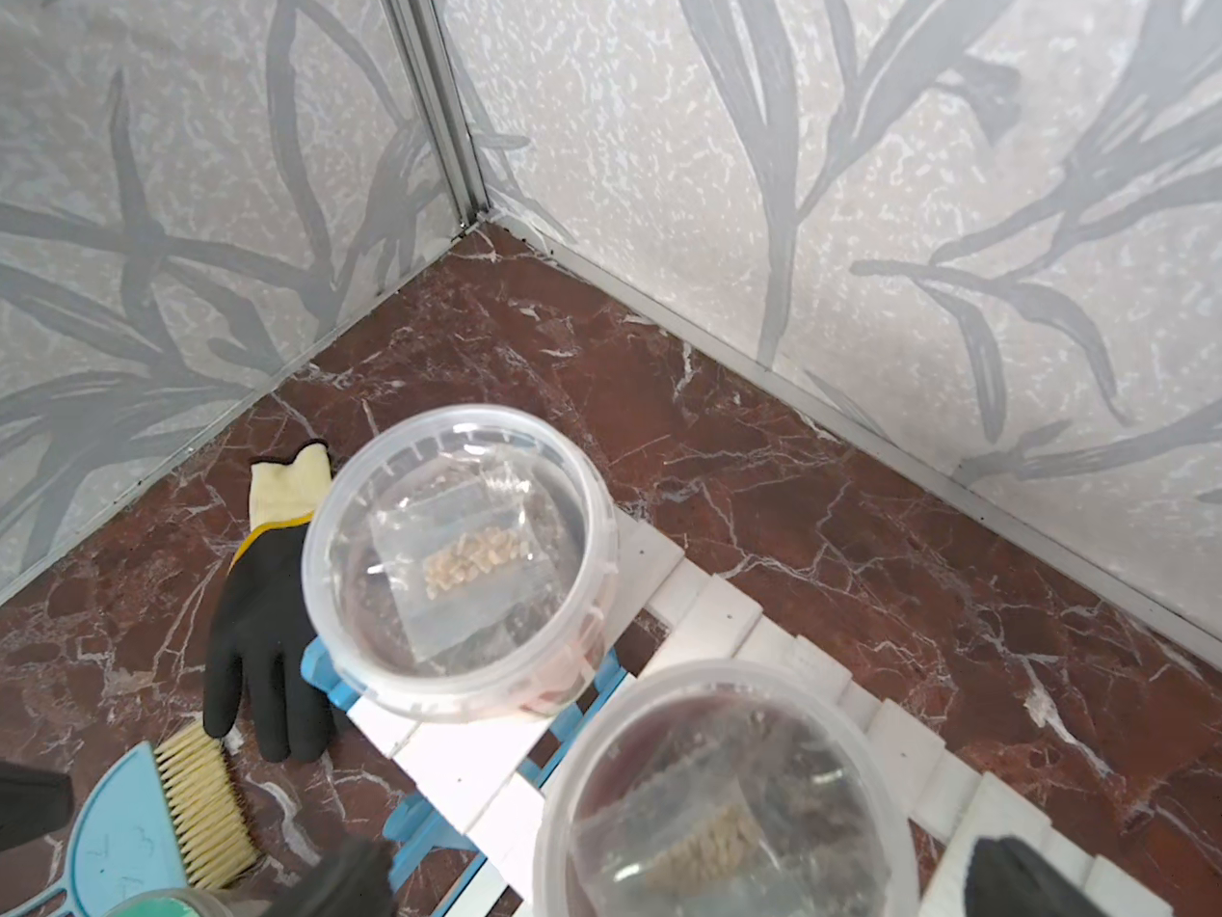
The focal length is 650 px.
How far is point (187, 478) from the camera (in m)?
0.559
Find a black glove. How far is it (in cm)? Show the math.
Position in the image: (259, 625)
Edges: (245, 547), (272, 761)
Apparent span = √((272 - 245)² + (761 - 547)²) = 216 px
Actual span ≈ 15.4 cm
Depth = focal length · actual span / apparent span = 650 · 15.4 / 216 = 46.3 cm
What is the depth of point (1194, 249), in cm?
34.7
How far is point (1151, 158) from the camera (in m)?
0.332
